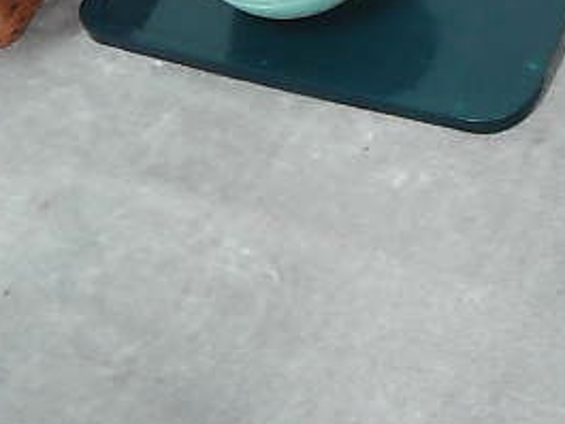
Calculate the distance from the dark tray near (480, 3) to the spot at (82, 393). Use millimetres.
269 mm
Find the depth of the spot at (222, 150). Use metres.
0.477 m
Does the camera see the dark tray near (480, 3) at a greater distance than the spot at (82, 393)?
Yes
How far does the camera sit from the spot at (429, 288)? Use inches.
15.8 in
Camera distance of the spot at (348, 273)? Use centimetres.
41.8 cm
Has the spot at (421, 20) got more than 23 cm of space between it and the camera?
Yes
